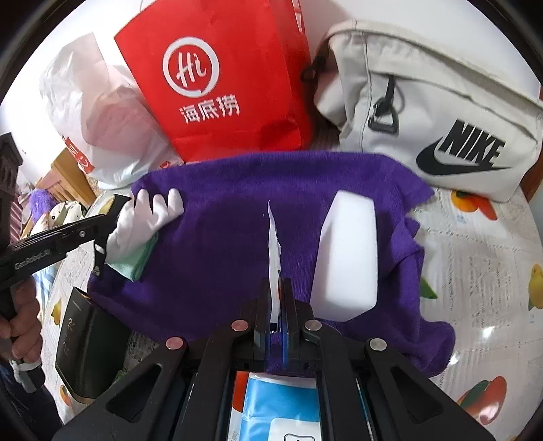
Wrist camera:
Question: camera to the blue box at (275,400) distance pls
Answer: approximately 8.1 cm

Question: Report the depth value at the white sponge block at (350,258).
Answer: approximately 11.8 cm

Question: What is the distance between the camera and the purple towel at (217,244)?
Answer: approximately 21.2 cm

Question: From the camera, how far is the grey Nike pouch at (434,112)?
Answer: approximately 13.2 cm

